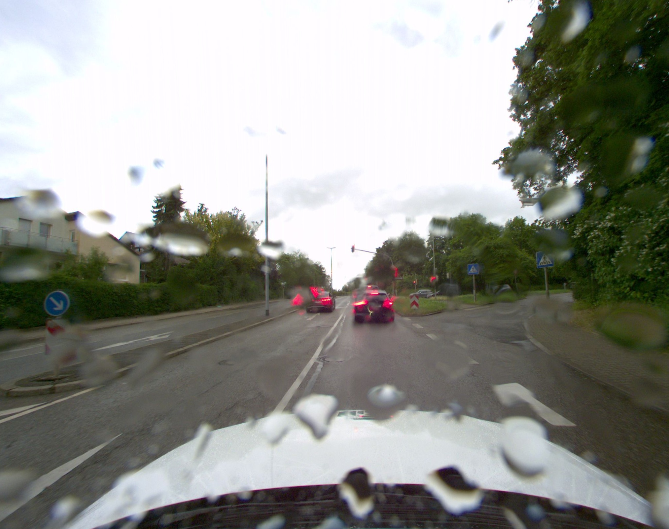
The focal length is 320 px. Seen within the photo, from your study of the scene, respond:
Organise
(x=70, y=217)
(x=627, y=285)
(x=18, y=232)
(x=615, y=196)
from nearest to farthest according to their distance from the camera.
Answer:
(x=627, y=285) < (x=615, y=196) < (x=18, y=232) < (x=70, y=217)

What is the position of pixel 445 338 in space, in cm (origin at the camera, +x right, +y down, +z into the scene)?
(339, 224, 936)

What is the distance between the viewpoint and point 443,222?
60531 millimetres

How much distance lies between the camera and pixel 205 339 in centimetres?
1014

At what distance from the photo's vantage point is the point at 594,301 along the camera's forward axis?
1306 centimetres

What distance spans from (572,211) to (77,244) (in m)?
35.4

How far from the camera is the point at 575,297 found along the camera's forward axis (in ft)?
45.7

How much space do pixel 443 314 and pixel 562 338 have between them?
30.6ft

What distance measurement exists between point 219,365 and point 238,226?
1313 inches

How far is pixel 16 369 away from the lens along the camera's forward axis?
18.1ft

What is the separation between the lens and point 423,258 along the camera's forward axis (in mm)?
63047

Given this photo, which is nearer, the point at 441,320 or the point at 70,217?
the point at 441,320

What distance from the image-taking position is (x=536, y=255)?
51.5ft

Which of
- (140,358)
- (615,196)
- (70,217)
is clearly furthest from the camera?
(70,217)

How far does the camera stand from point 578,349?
6.95 metres

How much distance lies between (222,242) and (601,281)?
34.7 m

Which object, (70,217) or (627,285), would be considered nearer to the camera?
(627,285)

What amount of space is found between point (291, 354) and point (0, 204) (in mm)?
30282

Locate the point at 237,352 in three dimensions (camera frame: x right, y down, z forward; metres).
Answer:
(-2.42, 2.23, 8.21)

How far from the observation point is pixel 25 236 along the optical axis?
25.9 m

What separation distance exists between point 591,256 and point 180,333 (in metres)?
14.8

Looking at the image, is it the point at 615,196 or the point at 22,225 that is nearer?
the point at 615,196

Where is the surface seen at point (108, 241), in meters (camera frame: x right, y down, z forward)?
(-20.37, -1.92, 31.09)
